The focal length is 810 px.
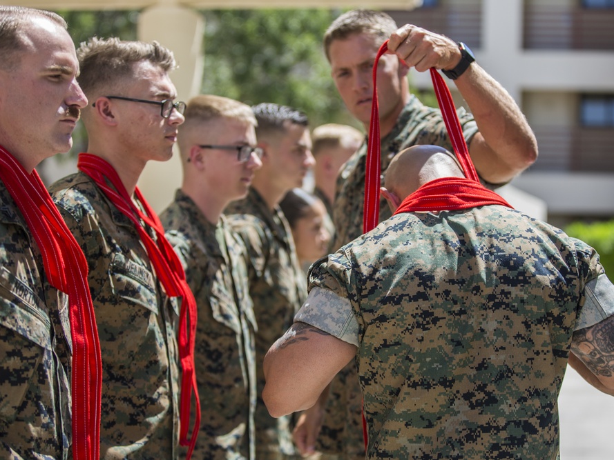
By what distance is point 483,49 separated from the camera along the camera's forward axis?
20160mm

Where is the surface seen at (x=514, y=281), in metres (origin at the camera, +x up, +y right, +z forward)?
(-0.13, 0.53, 2.05)

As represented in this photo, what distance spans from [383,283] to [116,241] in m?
0.99

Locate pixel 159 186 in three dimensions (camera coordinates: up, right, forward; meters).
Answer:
(0.32, -1.10, 6.00)

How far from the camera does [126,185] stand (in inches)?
112

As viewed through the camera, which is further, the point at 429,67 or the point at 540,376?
the point at 429,67

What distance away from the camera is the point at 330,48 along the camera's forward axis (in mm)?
3533

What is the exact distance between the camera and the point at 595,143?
20703mm

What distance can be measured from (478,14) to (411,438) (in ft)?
65.4

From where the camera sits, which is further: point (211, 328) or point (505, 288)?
point (211, 328)

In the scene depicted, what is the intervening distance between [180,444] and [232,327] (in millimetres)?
636

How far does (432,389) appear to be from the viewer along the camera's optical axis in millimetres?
2043

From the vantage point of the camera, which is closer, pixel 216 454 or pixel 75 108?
pixel 75 108

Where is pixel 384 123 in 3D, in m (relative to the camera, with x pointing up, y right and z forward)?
(0.45, 0.33, 3.43)

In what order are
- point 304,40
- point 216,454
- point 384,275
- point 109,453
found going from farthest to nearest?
point 304,40 > point 216,454 > point 109,453 > point 384,275

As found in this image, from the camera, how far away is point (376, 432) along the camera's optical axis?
2.14 metres

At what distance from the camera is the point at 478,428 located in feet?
6.66

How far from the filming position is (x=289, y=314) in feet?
13.9

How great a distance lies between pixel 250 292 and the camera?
164 inches

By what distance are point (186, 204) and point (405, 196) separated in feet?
4.72

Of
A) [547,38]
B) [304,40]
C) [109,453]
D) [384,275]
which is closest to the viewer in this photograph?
[384,275]

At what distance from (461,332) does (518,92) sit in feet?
62.4

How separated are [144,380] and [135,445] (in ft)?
0.67
